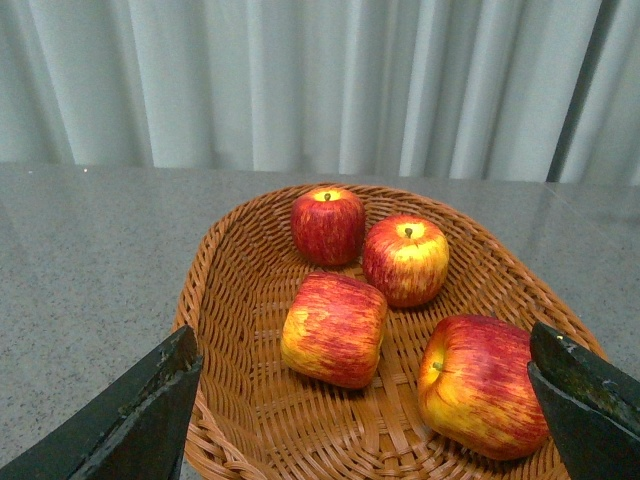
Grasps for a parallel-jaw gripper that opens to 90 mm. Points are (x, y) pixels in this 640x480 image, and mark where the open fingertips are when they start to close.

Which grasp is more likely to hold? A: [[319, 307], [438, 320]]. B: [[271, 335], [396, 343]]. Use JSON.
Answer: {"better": "B", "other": "finger_hits_object"}

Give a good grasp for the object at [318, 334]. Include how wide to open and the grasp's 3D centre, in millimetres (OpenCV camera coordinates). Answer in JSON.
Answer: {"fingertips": [[263, 327], [406, 330]], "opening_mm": 89, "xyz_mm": [10, 51, 247]}

